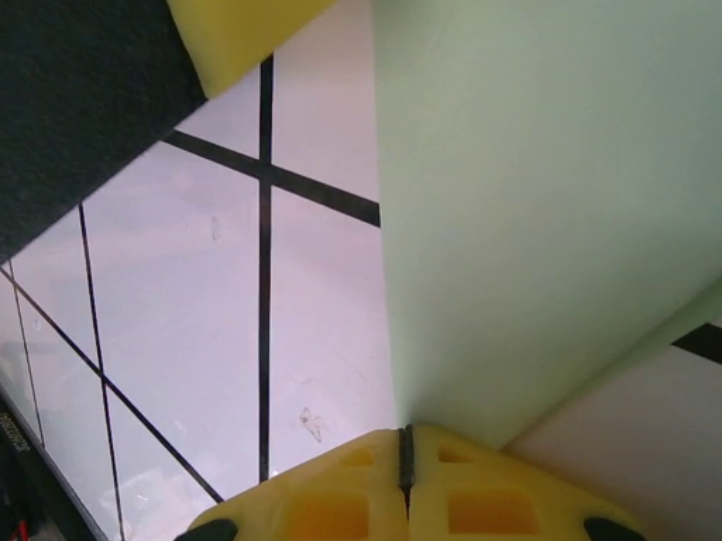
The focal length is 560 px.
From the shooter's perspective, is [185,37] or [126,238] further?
[126,238]

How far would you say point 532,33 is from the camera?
6.4 cm

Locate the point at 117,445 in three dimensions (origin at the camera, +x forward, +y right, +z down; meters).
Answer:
(0.221, -0.093, 0.067)

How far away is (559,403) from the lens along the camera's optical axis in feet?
0.242

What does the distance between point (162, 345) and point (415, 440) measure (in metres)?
0.104

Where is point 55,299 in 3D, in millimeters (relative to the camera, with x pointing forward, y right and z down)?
(233, -123, 12)

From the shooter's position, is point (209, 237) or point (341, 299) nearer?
point (341, 299)

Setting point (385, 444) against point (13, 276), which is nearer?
point (385, 444)

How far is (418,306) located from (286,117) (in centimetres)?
4.2

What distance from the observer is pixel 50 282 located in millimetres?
233

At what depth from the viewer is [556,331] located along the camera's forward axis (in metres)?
0.071

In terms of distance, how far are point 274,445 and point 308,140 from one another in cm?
7.3

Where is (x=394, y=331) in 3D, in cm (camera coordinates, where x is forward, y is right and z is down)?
(9.3, 0.6, 1.0)

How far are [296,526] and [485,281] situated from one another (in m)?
0.040

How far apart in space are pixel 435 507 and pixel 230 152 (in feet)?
0.264

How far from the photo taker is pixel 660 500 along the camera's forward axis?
0.066 metres

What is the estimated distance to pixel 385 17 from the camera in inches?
3.10

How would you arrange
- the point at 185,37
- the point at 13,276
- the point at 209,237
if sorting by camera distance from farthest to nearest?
the point at 13,276 > the point at 209,237 > the point at 185,37

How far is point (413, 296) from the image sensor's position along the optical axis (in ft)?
0.289

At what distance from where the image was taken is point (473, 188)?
7.5 centimetres

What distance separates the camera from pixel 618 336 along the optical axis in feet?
0.214

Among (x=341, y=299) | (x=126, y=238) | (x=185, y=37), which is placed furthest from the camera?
(x=126, y=238)
